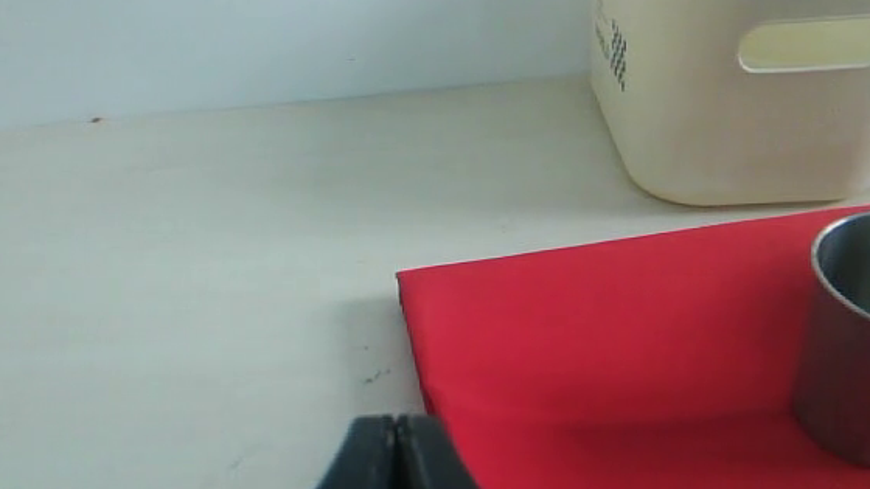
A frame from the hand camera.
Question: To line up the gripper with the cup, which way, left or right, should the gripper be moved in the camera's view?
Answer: right

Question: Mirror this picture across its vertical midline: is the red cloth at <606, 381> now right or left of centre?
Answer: left

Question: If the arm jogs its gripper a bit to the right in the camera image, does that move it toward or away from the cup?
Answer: toward

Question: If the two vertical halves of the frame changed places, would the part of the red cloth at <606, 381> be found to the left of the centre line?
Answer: yes

